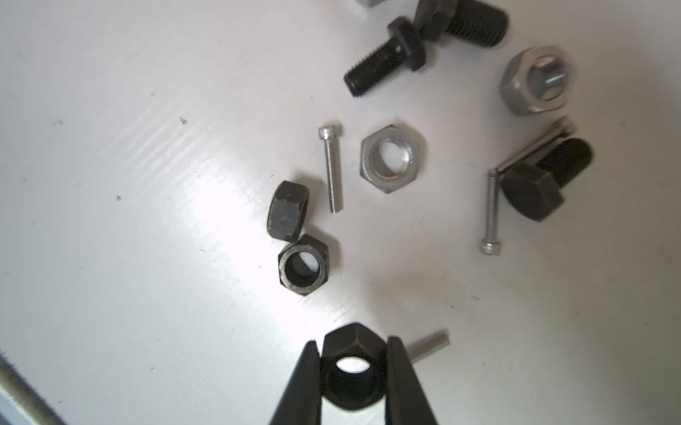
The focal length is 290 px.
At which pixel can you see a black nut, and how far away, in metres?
[352,380], 0.094 metres

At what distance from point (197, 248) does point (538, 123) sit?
0.16 m

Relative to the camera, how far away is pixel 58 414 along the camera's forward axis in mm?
151

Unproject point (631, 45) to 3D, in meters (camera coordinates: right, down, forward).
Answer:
(0.125, -0.068, 0.115)

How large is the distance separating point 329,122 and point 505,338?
4.86 inches

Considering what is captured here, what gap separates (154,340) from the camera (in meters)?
0.14

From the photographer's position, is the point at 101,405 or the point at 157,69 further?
the point at 101,405

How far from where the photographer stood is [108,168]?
131 mm

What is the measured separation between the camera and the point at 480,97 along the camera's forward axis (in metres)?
0.12

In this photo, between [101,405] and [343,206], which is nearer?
[343,206]

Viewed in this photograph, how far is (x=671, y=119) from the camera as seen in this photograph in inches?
4.69

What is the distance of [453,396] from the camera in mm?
142

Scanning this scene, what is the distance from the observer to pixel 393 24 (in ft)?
0.34

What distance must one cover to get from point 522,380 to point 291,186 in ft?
0.45

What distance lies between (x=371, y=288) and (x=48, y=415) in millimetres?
165

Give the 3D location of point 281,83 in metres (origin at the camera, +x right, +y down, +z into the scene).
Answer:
(-0.025, -0.052, 0.122)

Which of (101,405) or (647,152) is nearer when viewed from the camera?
(647,152)

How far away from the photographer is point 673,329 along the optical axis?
134mm
